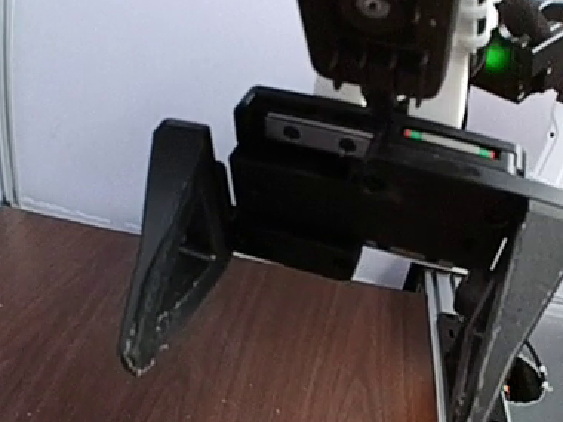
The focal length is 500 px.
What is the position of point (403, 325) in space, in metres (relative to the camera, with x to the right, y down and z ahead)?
(0.159, 0.149, 0.626)

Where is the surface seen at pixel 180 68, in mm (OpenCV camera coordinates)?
(-144, -200, 676)

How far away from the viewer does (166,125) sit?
0.166 m

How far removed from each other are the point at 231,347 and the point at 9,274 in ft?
1.074

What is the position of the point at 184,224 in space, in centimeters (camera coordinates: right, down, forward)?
(-3.0, 0.4, 15.5)

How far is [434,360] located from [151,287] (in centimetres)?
50.6

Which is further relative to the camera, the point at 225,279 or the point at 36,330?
the point at 225,279

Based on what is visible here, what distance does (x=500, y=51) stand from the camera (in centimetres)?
23.4

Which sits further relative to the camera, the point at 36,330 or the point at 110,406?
the point at 36,330

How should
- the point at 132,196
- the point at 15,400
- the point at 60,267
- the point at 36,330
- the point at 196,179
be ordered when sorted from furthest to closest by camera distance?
the point at 132,196 > the point at 60,267 > the point at 36,330 > the point at 15,400 > the point at 196,179

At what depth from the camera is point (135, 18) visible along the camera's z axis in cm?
65.8

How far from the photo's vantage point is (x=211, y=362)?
0.525 meters

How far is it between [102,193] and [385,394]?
539 mm

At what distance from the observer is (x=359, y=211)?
0.569 feet

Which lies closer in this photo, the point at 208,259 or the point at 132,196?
the point at 208,259

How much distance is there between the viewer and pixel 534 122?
60.5 cm

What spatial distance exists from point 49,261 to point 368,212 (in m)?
0.598

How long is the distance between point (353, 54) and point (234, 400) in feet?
1.428

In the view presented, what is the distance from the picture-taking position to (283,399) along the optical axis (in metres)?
0.489

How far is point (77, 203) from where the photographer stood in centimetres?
80.1

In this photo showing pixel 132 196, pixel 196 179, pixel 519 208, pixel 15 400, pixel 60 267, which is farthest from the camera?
pixel 132 196

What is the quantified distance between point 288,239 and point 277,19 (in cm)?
50.7

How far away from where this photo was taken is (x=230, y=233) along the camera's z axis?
0.195 metres
